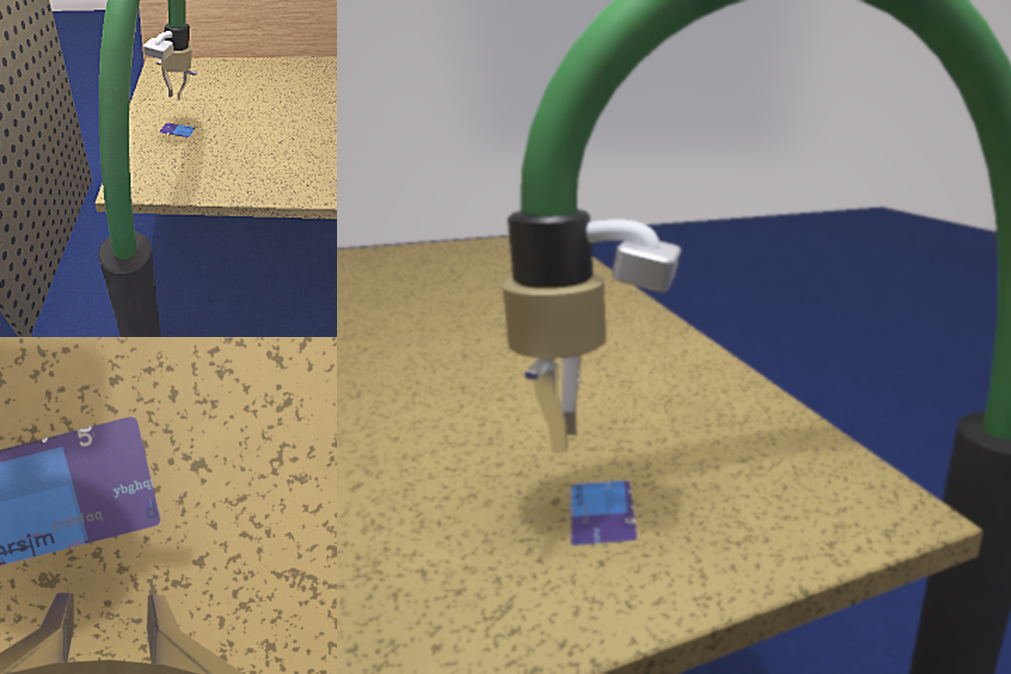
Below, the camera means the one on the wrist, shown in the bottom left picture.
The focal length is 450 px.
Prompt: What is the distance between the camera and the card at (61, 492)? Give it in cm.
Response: 21cm

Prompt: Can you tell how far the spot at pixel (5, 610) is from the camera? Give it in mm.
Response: 220mm

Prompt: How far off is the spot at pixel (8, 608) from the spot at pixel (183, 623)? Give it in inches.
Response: 4in

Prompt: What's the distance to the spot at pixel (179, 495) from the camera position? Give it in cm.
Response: 22cm

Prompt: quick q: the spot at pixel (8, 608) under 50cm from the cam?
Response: Yes

